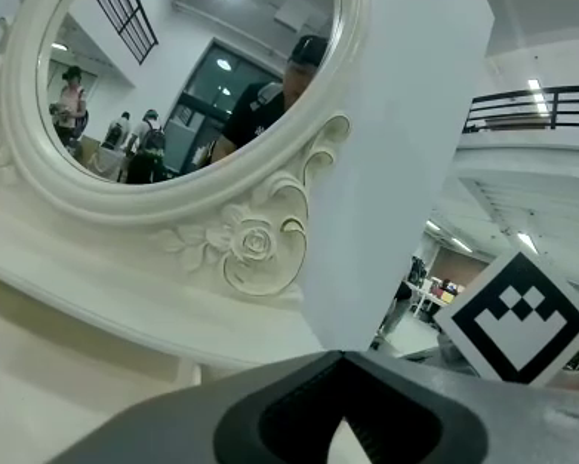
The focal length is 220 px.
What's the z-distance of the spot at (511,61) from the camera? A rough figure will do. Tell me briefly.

That's 210 centimetres.

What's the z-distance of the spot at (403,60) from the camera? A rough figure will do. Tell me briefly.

That's 37 centimetres.

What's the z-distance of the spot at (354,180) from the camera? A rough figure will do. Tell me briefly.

That's 41 centimetres.

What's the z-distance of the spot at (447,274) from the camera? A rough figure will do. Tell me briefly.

That's 420 centimetres.

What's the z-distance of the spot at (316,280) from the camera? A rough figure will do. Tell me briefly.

That's 43 centimetres.

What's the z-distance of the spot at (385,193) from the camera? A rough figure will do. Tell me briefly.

That's 44 centimetres.

